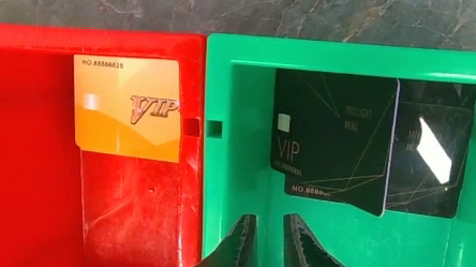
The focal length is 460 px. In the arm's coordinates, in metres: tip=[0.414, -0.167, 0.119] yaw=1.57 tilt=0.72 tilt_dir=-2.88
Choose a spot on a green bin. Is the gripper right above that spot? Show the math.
Green bin: pixel (432, 260)
Going straight down, the gripper lands at: (309, 172)
Gap right in the image ≈ 0.063 m
Gap up in the image ≈ -0.049 m
Image right, in the arm's axes = (cos(yaw), sin(yaw)) = (cos(1.57), sin(1.57)) = (0.001, 1.000)
Image up, in the arm's axes = (-sin(yaw), cos(yaw)) = (-1.000, 0.001)
Move = gap right × image right + gap up × image up = 0.063 × (0.001, 1.000) + (-0.049) × (-1.000, 0.001) = (0.049, 0.063) m
New position = tip + move = (0.414, -0.167) + (0.049, 0.063) = (0.463, -0.104) m
Distance to move = √(0.049² + 0.063²) = 0.080 m
Lined up (within 0.02 m)? 0.080 ≥ 0.02, so no
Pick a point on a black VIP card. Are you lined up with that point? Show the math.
Black VIP card: pixel (335, 108)
Going straight down, the gripper lands at: (309, 172)
Gap right in the image ≈ 0.012 m
Gap up in the image ≈ 0.031 m
Image right, in the arm's axes = (cos(yaw), sin(yaw)) = (cos(1.57), sin(1.57)) = (0.001, 1.000)
Image up, in the arm's axes = (-sin(yaw), cos(yaw)) = (-1.000, 0.001)
Move = gap right × image right + gap up × image up = 0.012 × (0.001, 1.000) + 0.031 × (-1.000, 0.001) = (-0.031, 0.012) m
New position = tip + move = (0.414, -0.167) + (-0.031, 0.012) = (0.383, -0.155) m
Distance to move = √((-0.031)² + 0.012²) = 0.033 m
Lined up (within 0.02 m)? 0.033 ≥ 0.02, so no
